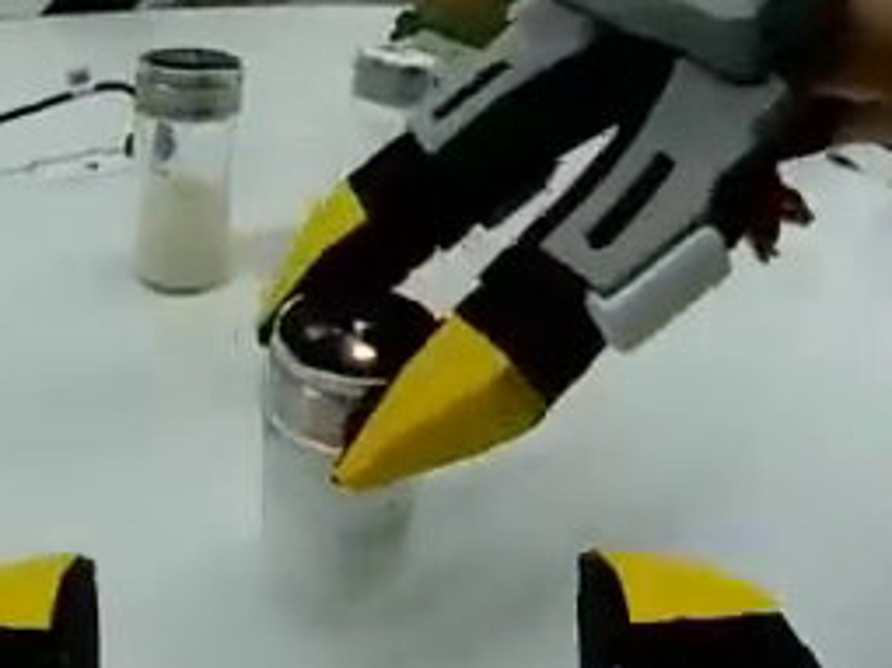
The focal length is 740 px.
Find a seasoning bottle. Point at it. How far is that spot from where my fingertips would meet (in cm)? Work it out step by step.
Where the fingertips would meet: at (332, 522), depth ≈ 12.4 cm
Seasoning bottle: at (187, 85), depth ≈ 34.2 cm
Forward = object depth − fingertip depth = 34.2 − 12.4 = 21.8 cm
Right of the fingertips ≈ -7.4 cm
Down from the fingertips ≈ -12.4 cm
Straight-line distance = √(forward² + right² + down²) = √(21.8² + (-7.4)² + (-12.4)²) = 26.1 cm
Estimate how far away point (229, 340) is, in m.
0.357
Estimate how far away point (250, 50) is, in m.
0.914
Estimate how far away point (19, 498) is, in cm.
24.6
